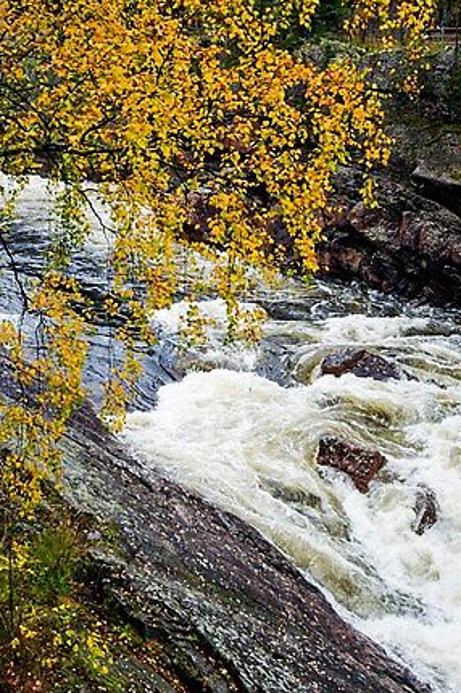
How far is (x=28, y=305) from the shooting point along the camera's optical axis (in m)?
6.56

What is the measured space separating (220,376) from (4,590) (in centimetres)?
1216

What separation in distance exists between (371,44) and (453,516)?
101ft

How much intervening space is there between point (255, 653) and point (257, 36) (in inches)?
271

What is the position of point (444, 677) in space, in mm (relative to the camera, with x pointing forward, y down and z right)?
(11481, 4679, 3018)

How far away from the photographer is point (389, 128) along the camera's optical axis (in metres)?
31.7

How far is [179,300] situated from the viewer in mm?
26134

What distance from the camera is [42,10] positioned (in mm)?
5073

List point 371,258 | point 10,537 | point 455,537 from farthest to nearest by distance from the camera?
point 371,258, point 455,537, point 10,537

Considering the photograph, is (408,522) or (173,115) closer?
(173,115)

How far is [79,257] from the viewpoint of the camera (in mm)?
28779

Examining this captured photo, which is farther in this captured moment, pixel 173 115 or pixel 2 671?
pixel 2 671

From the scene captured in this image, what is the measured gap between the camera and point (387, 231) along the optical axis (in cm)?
2946

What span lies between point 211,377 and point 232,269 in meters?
13.7

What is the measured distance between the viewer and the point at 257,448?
16.1 m

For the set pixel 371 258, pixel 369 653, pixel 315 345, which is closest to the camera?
pixel 369 653

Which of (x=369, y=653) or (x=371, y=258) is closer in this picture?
(x=369, y=653)

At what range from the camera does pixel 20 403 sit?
6792 millimetres

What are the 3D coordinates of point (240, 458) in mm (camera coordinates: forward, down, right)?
(15507, 2232, 188)

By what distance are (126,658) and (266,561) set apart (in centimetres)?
401

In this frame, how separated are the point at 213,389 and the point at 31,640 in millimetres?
11732

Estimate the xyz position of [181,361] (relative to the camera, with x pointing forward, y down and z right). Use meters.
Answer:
(20.73, 0.39, -1.38)

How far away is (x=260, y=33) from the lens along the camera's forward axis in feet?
20.1
